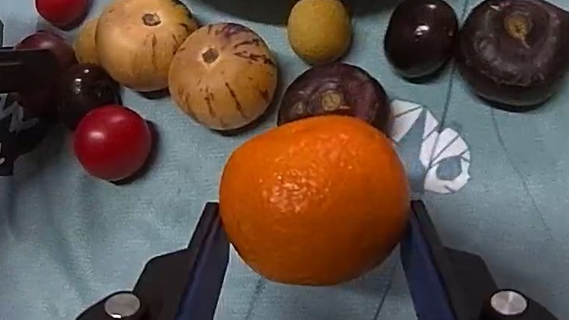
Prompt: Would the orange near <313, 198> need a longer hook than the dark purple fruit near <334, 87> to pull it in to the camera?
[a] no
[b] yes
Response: a

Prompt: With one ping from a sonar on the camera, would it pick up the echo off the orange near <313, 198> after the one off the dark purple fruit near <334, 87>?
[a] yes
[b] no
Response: b

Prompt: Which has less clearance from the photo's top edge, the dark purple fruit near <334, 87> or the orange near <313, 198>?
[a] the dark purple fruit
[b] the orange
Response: a

